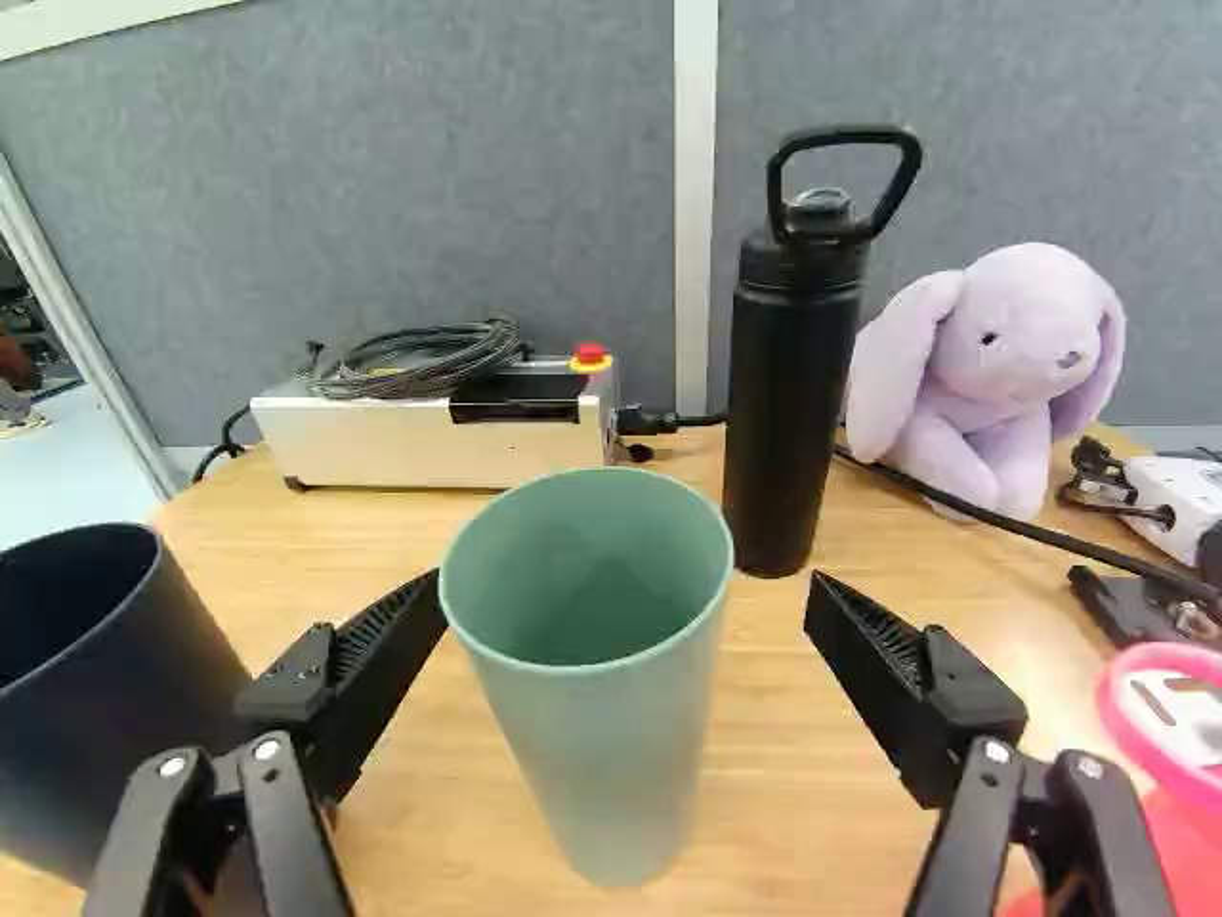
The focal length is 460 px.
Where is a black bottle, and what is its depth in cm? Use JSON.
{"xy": [789, 381], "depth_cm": 25.4}
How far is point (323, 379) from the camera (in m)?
0.419
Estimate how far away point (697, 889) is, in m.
0.188
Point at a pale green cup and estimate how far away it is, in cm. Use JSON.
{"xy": [608, 746], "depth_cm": 11.9}
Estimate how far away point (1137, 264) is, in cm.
49.7
